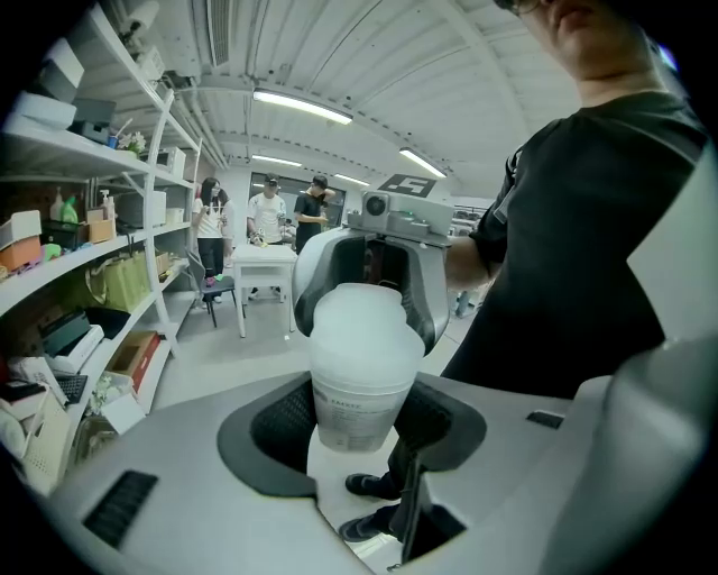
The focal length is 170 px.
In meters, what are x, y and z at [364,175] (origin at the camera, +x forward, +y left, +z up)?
(4.262, -0.247, 3.156)

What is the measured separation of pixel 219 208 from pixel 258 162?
3.795 metres

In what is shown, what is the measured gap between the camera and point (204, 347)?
1.158 m

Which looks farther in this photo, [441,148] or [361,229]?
[441,148]

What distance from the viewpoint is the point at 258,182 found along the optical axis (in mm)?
4292

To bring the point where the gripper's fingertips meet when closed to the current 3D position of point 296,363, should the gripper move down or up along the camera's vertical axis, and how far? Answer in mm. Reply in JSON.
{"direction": "down", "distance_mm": 594}

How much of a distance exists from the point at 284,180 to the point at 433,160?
166.70 inches

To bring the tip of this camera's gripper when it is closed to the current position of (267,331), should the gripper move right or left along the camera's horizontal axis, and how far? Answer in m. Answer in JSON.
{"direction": "left", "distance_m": 0.918}

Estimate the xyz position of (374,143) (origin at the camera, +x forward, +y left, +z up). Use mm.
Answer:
(2687, -366, 2803)

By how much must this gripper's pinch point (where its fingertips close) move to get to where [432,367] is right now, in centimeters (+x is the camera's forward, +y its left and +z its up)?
(142.3, -77.1, -75.6)

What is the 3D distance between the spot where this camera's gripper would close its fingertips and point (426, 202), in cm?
13.7

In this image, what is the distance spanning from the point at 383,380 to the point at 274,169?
6.045 metres

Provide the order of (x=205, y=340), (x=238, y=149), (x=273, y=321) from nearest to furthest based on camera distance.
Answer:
(x=205, y=340) → (x=273, y=321) → (x=238, y=149)

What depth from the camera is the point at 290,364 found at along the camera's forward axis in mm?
1307

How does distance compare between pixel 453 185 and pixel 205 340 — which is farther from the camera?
pixel 453 185

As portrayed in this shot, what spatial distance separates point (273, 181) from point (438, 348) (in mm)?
2775

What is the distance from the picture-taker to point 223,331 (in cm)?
141.7

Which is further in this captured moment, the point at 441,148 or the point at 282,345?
the point at 441,148

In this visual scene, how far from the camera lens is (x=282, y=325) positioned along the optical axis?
5.840ft

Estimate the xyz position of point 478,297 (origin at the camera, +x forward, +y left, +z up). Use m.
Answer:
(3.142, -2.621, -0.199)

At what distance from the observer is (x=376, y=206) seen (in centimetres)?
13.5

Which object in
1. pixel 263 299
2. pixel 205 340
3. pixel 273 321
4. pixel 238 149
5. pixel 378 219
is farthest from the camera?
pixel 238 149

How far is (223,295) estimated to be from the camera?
2.017 meters

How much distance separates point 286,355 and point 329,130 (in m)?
3.614

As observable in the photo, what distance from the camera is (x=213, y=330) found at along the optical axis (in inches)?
54.46

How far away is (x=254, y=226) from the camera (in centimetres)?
180.8

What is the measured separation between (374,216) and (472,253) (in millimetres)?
222
